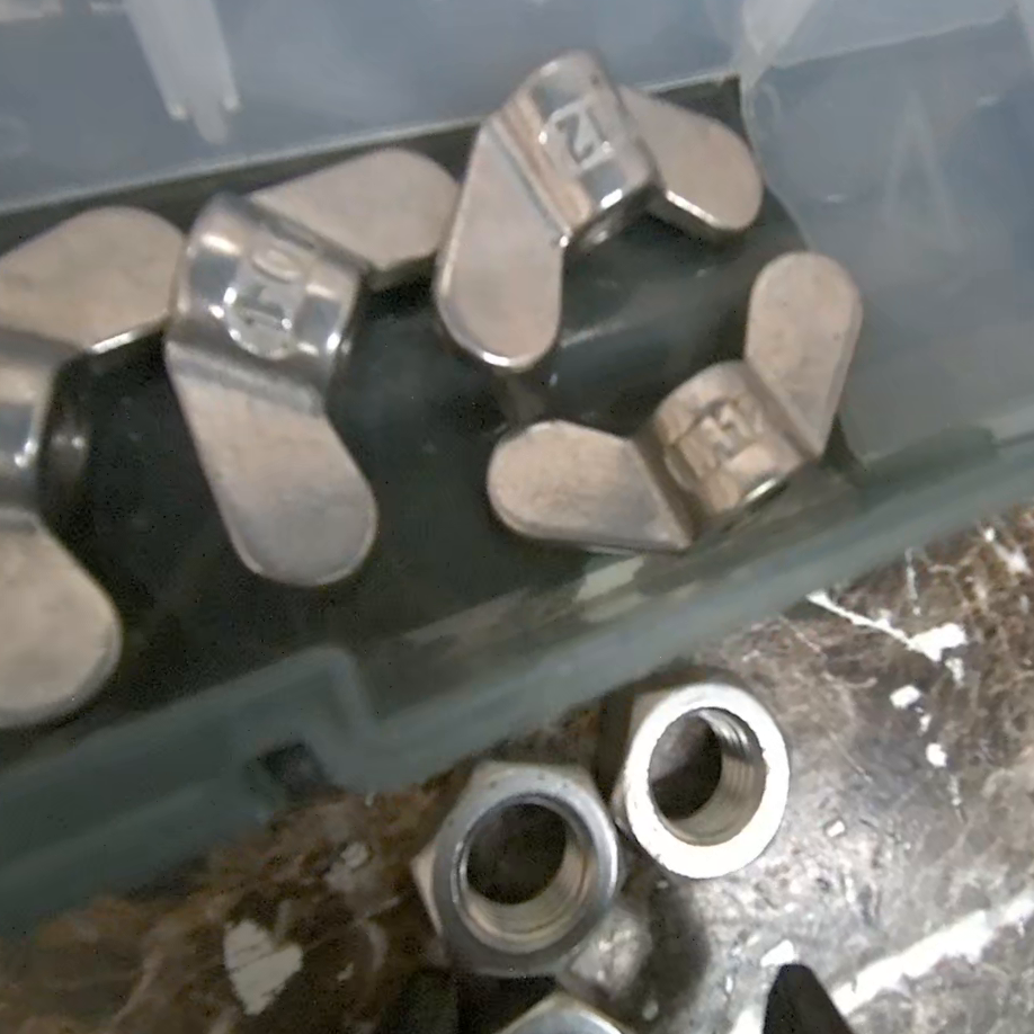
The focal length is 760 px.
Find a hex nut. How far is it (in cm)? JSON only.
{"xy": [499, 938], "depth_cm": 9.1}
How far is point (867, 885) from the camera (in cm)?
11.8
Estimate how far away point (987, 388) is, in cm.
8.7
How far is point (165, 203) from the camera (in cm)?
8.9
